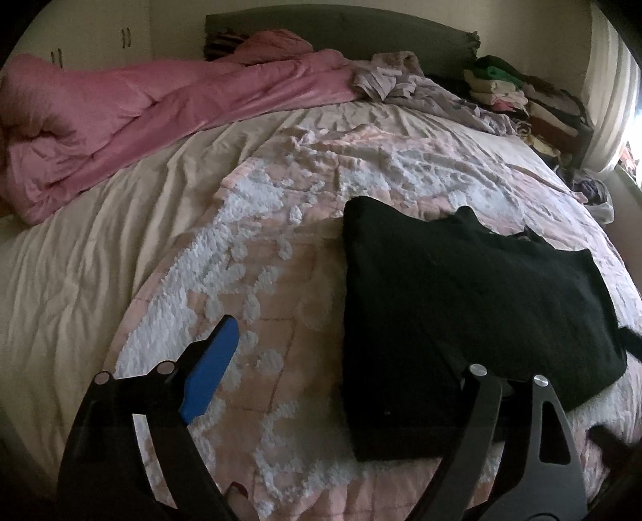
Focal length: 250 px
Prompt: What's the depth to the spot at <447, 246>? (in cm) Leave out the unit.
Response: 21.4

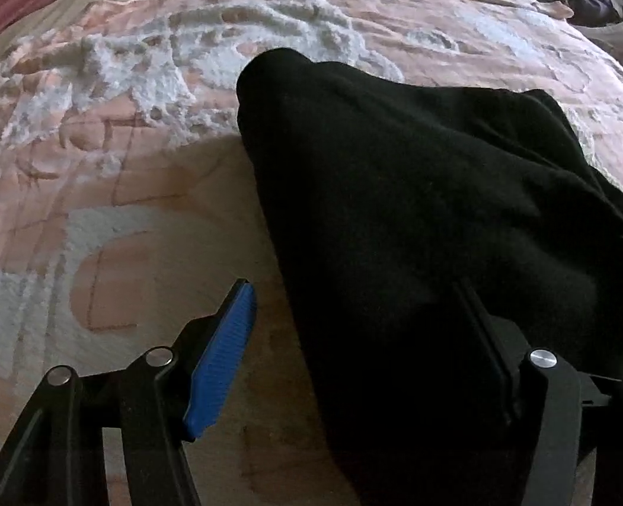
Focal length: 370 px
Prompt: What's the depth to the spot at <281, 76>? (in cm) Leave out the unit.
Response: 18.1

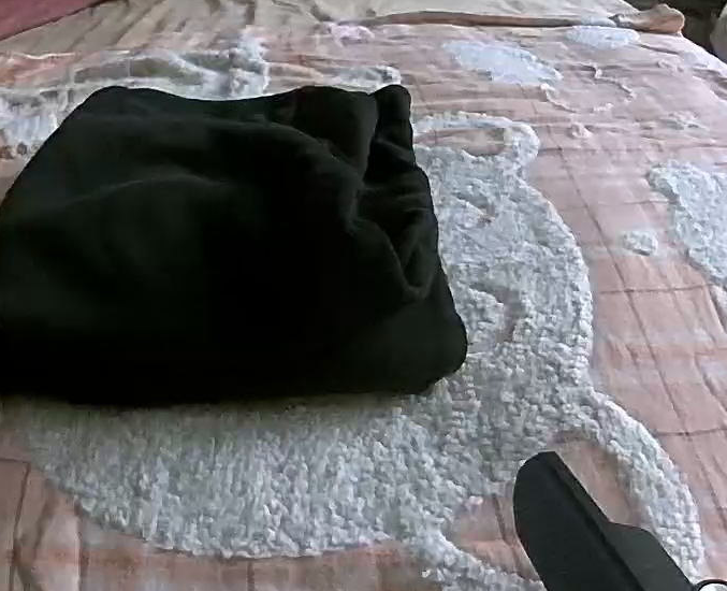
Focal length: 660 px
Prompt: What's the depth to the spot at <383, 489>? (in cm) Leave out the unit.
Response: 21.1

